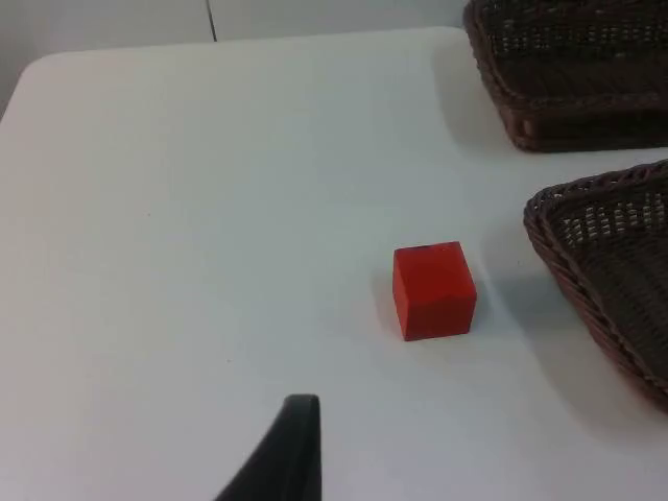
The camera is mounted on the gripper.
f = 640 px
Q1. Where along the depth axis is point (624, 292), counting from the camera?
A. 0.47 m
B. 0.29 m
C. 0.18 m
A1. A.

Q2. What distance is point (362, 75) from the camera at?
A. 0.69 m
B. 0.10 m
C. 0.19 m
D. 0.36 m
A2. A.

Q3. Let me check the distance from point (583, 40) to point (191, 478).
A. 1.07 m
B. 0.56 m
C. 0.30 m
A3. B.

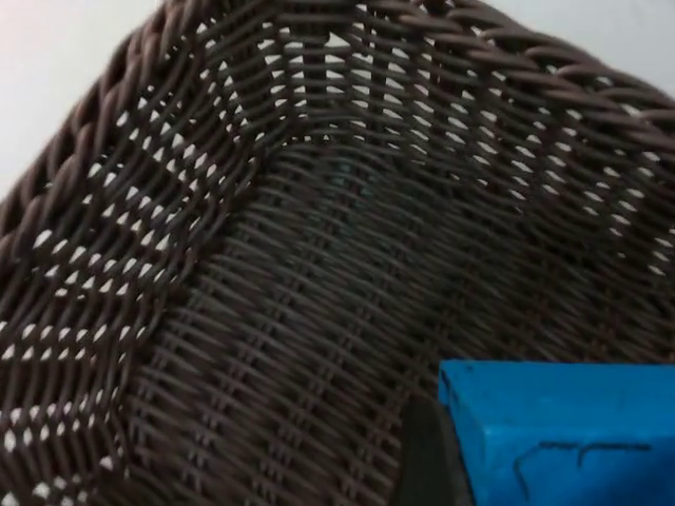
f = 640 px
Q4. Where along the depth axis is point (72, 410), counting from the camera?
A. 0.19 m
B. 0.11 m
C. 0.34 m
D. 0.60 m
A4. A.

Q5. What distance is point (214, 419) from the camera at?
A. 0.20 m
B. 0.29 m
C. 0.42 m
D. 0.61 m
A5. A.

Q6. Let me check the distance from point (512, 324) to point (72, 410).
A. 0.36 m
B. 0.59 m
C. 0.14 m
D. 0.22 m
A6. C.

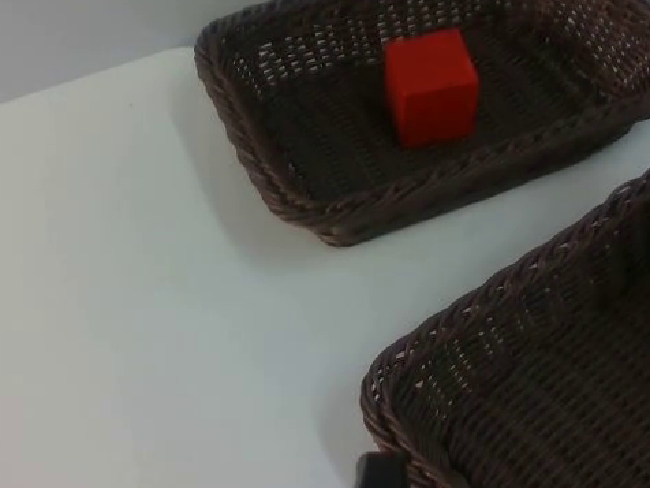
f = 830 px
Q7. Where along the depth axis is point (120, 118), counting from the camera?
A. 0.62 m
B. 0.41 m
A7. A.

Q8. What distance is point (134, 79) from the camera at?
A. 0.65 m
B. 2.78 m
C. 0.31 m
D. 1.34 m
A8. A.

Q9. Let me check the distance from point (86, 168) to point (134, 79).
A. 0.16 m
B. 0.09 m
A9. B.

